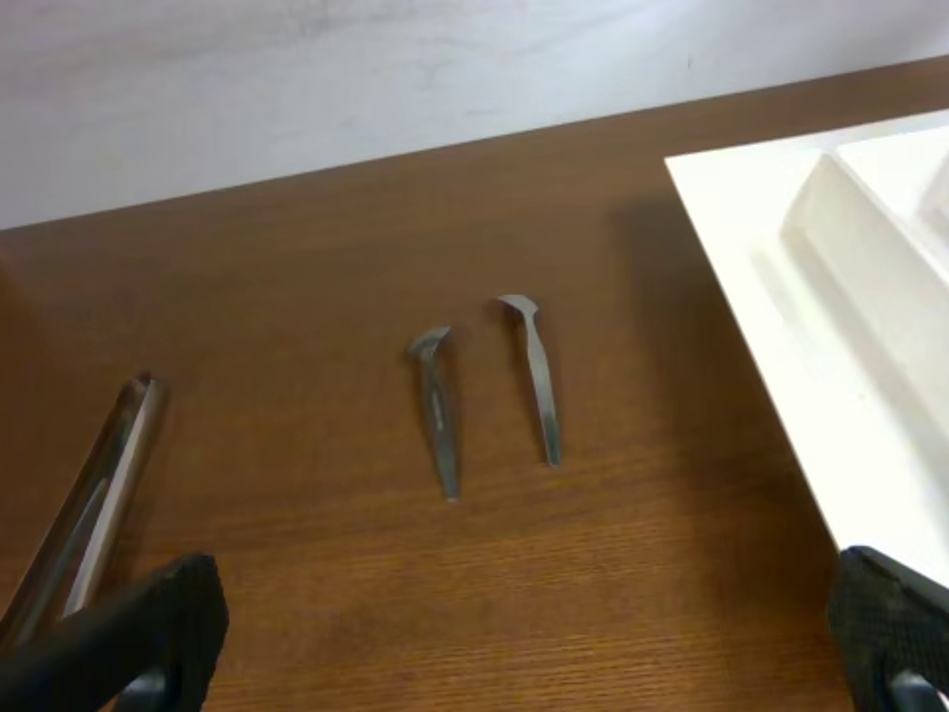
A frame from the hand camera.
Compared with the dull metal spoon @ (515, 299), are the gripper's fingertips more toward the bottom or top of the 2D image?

Bottom.

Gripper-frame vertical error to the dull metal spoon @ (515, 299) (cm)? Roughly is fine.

Down by 7 cm.

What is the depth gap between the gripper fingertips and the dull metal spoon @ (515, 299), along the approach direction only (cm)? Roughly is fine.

29 cm.

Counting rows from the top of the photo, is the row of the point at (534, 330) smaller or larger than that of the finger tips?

Smaller.

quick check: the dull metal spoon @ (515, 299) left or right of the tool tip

Left.

